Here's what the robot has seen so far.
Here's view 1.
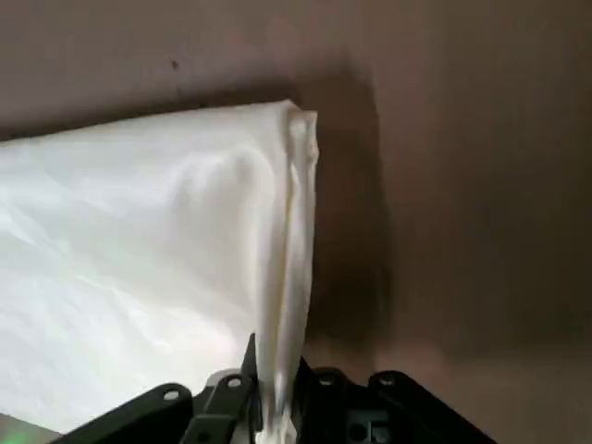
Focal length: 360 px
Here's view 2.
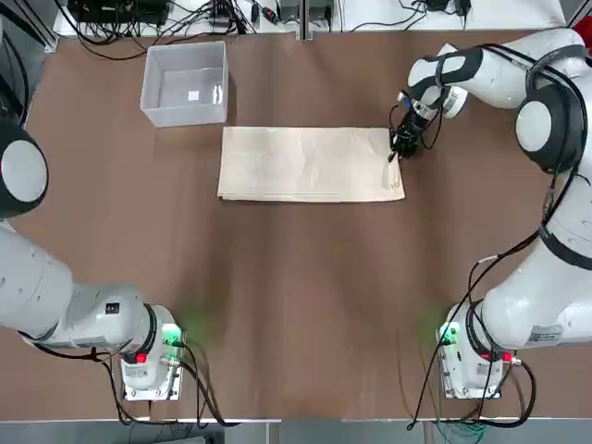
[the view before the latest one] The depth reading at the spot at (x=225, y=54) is 9.9 cm.
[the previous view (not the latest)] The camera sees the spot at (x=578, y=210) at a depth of 9.0 cm.
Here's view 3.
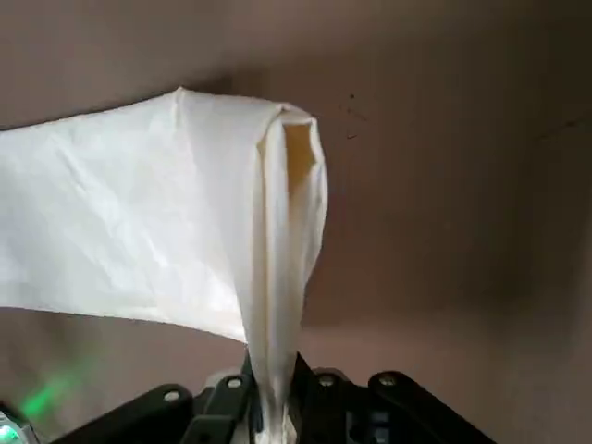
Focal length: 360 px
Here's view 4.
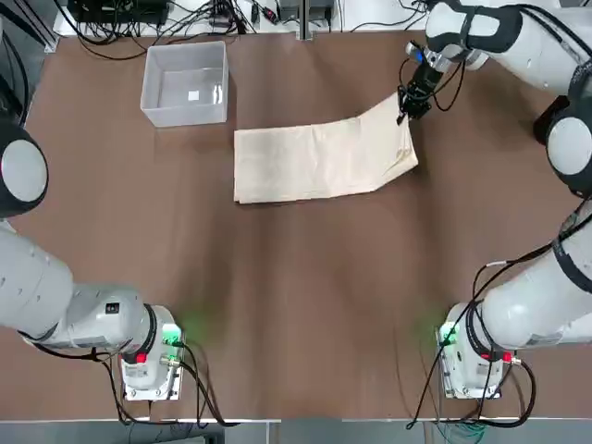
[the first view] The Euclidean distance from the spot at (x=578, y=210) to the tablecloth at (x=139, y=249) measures 13.6 cm.
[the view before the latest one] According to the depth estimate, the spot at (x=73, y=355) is 56.3 cm from the camera.
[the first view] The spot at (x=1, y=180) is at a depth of 13.9 cm.
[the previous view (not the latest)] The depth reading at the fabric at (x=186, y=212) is 34.0 cm.
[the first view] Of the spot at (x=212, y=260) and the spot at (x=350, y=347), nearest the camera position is the spot at (x=212, y=260).
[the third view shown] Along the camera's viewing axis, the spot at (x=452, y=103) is 23.0 cm out.
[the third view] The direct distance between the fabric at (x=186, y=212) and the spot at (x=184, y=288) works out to 9.3 cm.
